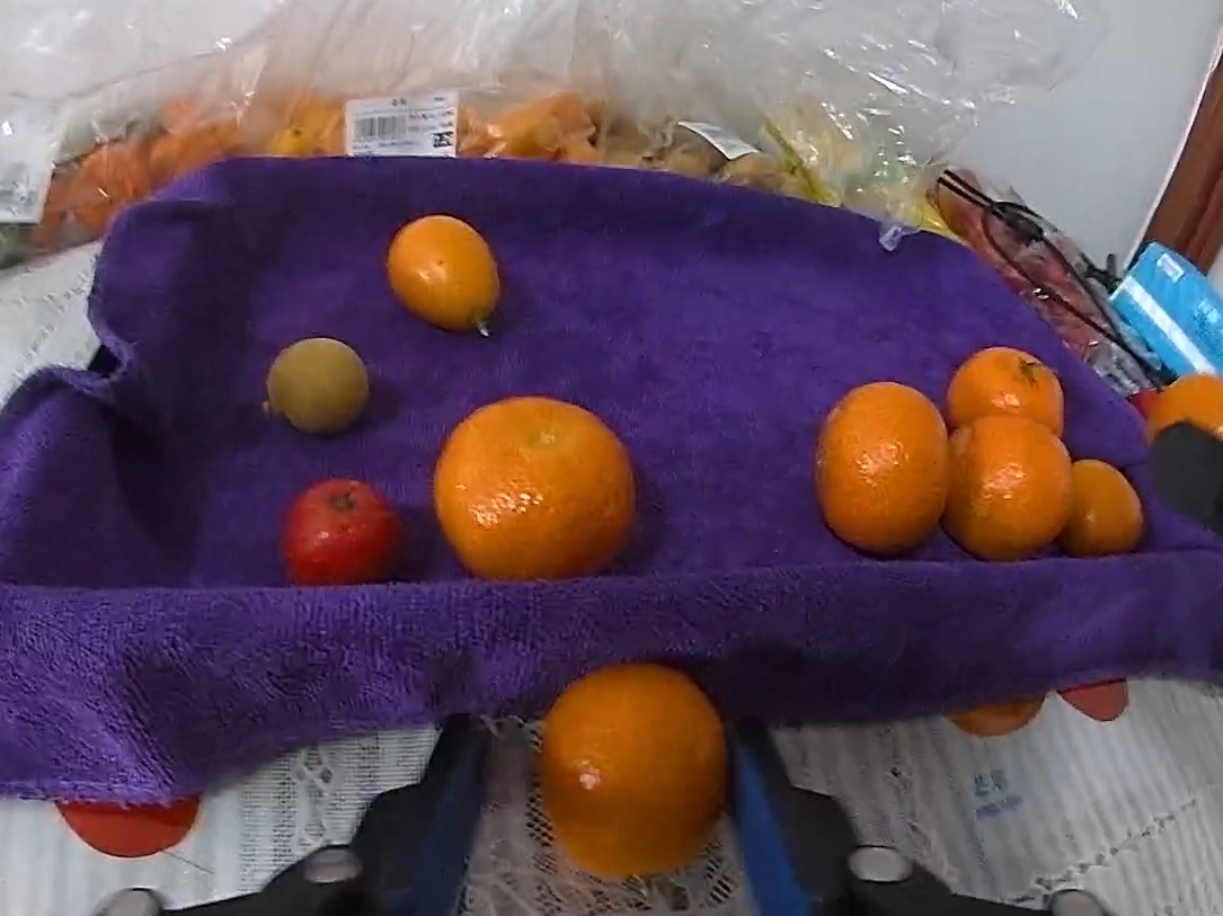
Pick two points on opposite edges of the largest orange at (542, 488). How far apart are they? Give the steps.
Physical span ~ 3.9 cm
Opposite edges: (434, 488), (634, 488)
Span in the image = 634 - 434 = 200 px
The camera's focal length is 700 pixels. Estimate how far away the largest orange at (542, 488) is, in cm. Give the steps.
Depth = focal length * physical span / span in the image = 700 * 3.9 / 200 = 13.7 cm
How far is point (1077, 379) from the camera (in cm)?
22.3
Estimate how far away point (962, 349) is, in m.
0.264
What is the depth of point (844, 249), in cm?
27.3
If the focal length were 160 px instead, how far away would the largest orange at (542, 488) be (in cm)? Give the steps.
Depth = focal length * physical span / span in the image = 160 * 3.9 / 200 = 3.1 cm
